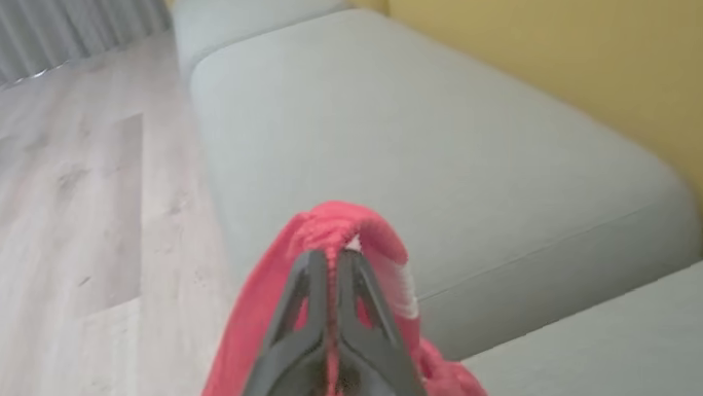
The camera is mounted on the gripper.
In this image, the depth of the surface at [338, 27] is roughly 50.9 inches.
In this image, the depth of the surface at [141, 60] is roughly 112.7 inches.
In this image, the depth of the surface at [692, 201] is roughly 25.4 inches.
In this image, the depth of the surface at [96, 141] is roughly 78.4 inches.
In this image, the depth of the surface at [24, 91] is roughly 113.2 inches.
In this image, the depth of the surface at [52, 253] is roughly 53.9 inches.
